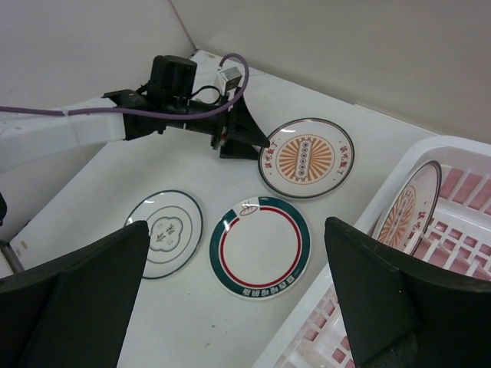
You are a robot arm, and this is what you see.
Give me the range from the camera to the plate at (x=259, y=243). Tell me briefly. The z-distance from the camera to the plate at (x=259, y=243) is 523 mm.
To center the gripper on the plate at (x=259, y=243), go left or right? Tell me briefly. Relative to my fingers, the plate at (x=259, y=243) is on my right.
